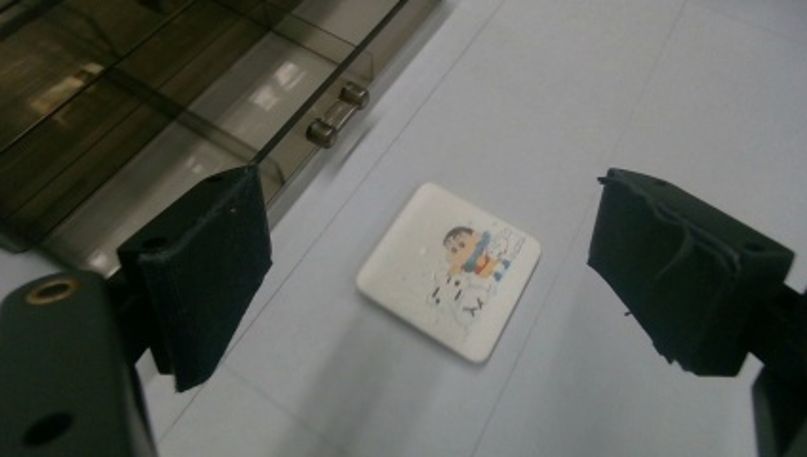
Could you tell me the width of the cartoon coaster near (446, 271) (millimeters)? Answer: It measures about 57mm.
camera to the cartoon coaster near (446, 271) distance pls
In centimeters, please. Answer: 16.4cm, roughly.
